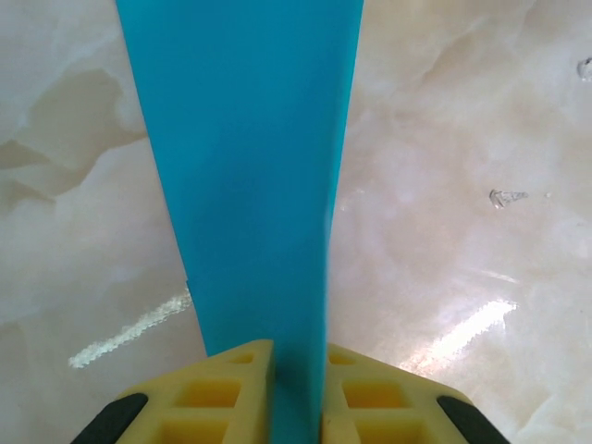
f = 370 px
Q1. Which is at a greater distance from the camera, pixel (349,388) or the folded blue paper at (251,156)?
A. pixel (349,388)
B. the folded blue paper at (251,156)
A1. B.

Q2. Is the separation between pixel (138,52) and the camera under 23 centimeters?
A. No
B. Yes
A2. B.

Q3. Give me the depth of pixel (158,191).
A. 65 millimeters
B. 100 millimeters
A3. B.

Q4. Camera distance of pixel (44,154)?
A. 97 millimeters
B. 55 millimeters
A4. A.

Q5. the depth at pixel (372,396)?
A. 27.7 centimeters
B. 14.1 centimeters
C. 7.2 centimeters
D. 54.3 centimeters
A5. C.

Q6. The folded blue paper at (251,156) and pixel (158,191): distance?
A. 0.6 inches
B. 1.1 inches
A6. B.

